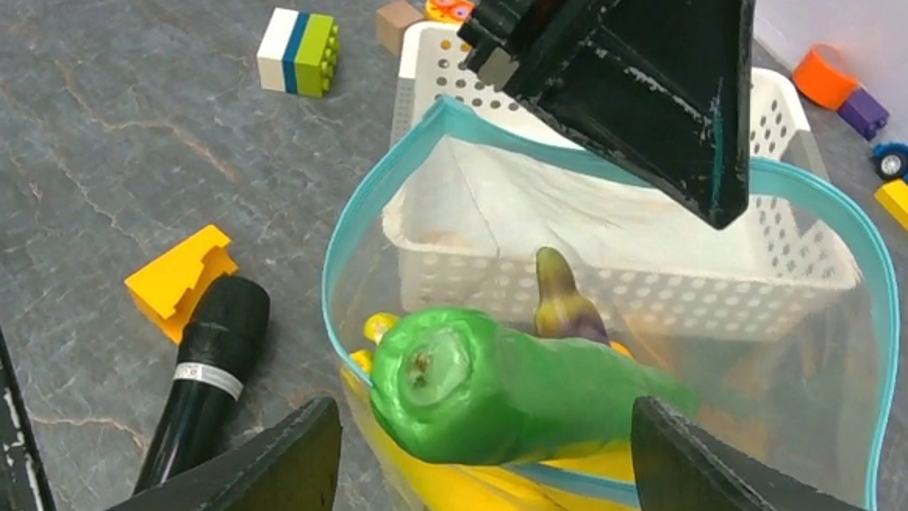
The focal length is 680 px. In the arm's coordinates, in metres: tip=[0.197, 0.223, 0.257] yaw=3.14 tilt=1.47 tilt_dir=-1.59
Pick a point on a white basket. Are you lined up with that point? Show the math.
White basket: pixel (732, 291)
Spot straight below the gripper: (485, 407)
Gap right in the image ≈ 0.177 m
Gap up in the image ≈ 0.177 m
Image right, in the arm's axes = (cos(yaw), sin(yaw)) = (cos(3.14), sin(3.14)) = (-1.000, 0.002)
Image up, in the arm's axes = (-sin(yaw), cos(yaw)) = (-0.002, -1.000)
Move = gap right · image right + gap up · image up = 0.177 · (-1.000, 0.002) + 0.177 · (-0.002, -1.000) = (-0.177, -0.177) m
Target = tip + move = (0.197, 0.223) + (-0.177, -0.177) = (0.020, 0.046) m
Length of the move = √((-0.177)² + (-0.177)²) = 0.250 m
Lined up (within 0.02 m)? 0.250 ≥ 0.02, so no
